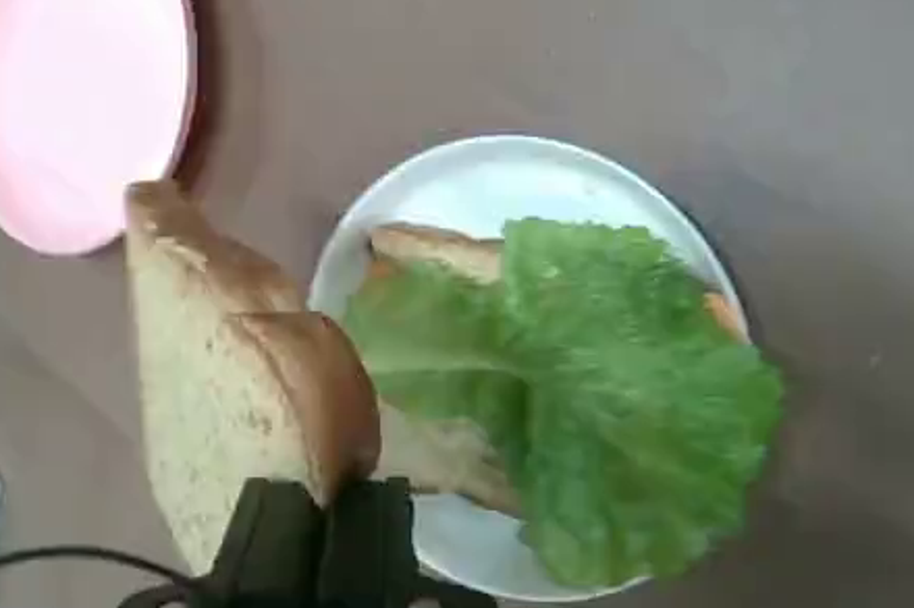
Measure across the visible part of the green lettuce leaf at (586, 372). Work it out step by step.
True size ≈ 9.4 cm
Endpoints: (500, 454), (690, 274)
Size in the image = √((690 − 500)² + (454 − 274)²) = 262 px
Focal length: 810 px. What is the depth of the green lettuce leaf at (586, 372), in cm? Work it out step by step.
Depth = focal length × true size / size in the image = 810 × 9.4 / 262 = 29.1 cm
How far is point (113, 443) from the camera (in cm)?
46.9
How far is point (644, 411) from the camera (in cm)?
26.7
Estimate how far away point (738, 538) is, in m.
0.295
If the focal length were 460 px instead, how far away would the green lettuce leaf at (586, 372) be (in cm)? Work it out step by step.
Depth = focal length × true size / size in the image = 460 × 9.4 / 262 = 16.5 cm
